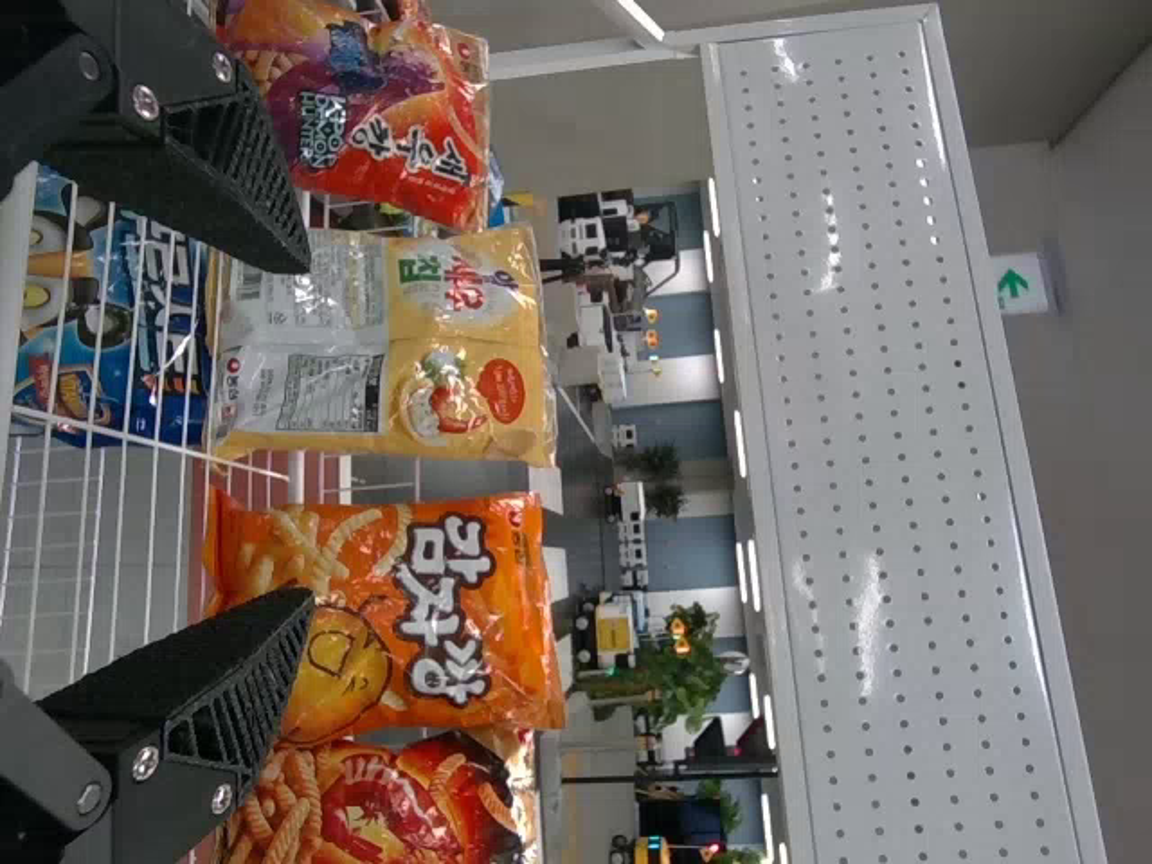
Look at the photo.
(1) Work out how long the yellow bag is. (in cm)
Solution: ~21.3 centimeters.
(2) Can the hand, opened 20 centimeters, get around the yellow bag?
Solution: Yes.
(3) In three-dimensional space, how far apart are the yellow bag @ (387, 351) and the white perforated panel @ (881, 432)? (in cm)
Solution: ~34.4 centimeters.
(4) What is the distance between the camera and the yellow bag? (in cm)
Solution: ~47.0 centimeters.
